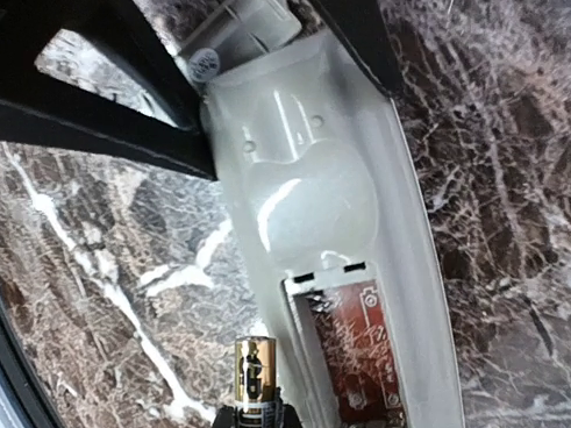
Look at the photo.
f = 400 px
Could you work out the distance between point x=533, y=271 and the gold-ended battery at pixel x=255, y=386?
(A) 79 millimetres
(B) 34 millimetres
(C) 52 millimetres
A
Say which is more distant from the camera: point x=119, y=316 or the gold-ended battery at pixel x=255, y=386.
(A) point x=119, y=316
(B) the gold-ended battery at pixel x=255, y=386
A
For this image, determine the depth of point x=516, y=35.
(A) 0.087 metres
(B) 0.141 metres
A
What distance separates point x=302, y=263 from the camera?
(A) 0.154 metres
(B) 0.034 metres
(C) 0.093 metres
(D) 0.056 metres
C
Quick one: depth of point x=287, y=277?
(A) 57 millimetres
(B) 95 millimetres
B
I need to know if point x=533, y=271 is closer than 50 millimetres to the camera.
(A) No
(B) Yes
A
